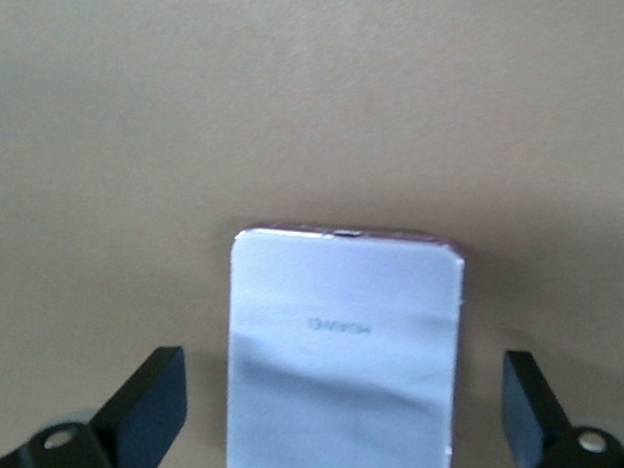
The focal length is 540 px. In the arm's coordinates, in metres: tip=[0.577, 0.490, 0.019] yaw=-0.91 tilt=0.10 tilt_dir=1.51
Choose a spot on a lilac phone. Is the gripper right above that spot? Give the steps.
Lilac phone: at (345, 354)
Where the gripper would land: (351, 354)
Offset right in the image ≈ -0.002 m
Offset up in the image ≈ 0.000 m
Image right, in the arm's axes = (cos(yaw), sin(yaw)) = (cos(-0.91), sin(-0.91)) = (0.614, -0.790)
Image up, in the arm's axes = (-sin(yaw), cos(yaw)) = (0.790, 0.614)
Move = offset right × image right + offset up × image up = -0.002 × (0.614, -0.790) + 0.000 × (0.790, 0.614) = (-0.001, 0.002) m
Goal = tip + move = (0.577, 0.490) + (-0.001, 0.002) = (0.576, 0.492) m
Length of the move = √((-0.001)² + 0.002²) = 0.002 m
Lined up (within 0.02 m)? 0.002 < 0.02, so yes
